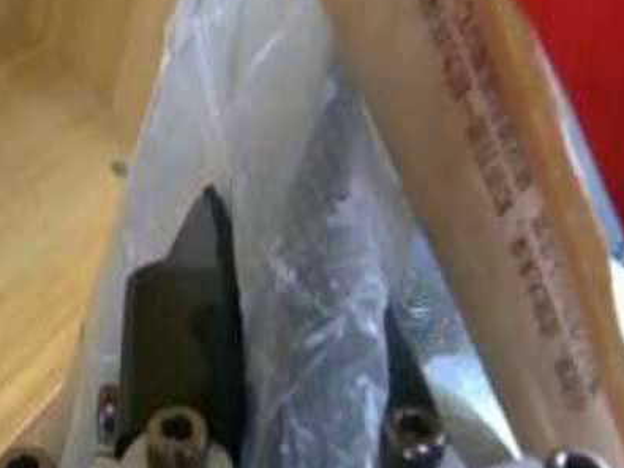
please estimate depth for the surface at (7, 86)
21.1 in
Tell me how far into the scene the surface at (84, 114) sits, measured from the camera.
21.7 in
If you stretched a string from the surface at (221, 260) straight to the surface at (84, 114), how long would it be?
18.0 in
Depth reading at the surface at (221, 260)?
5.0 in
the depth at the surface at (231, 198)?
5.2 in
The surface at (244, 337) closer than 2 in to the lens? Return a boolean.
false
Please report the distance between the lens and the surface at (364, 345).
4.5 in
